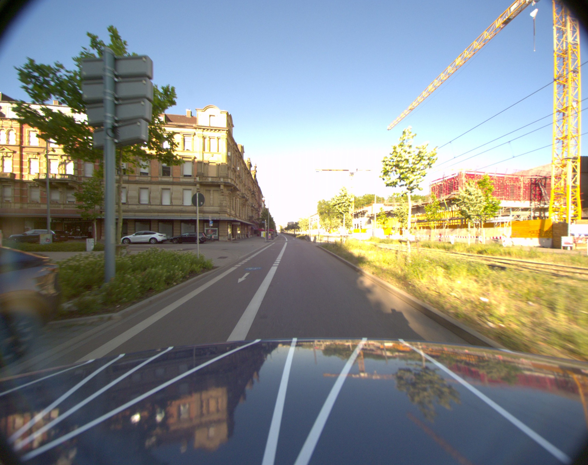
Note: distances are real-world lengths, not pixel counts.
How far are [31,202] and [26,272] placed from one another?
38947mm

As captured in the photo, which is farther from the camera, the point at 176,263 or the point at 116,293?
the point at 176,263

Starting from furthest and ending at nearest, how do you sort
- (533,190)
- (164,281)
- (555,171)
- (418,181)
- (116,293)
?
(533,190), (555,171), (418,181), (164,281), (116,293)

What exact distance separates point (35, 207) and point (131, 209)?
37.1ft

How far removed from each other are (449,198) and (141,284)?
44.0 m

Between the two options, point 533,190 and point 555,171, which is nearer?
point 555,171

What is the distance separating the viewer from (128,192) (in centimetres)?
2824

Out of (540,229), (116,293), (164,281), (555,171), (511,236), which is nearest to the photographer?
(116,293)

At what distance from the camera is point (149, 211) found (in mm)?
28563

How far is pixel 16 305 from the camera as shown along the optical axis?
2529 mm

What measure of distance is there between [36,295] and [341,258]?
1092 cm

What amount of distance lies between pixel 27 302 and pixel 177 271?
3749 mm

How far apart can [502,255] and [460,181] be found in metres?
29.2

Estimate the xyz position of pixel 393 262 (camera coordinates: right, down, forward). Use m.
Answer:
(3.87, 1.08, 8.16)

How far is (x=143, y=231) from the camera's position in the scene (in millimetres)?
24716

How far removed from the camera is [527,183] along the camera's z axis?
38.6 metres

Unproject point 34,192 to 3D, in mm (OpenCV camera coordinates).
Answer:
(-33977, -5536, 26885)

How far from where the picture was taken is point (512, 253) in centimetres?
1228

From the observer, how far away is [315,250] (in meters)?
17.2

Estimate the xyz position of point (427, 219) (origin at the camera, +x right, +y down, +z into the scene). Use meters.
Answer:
(22.90, -2.58, 35.60)

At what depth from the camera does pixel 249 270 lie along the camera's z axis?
29.2ft

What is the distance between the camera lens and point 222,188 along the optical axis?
94.9 ft

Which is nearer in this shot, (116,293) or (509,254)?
(116,293)
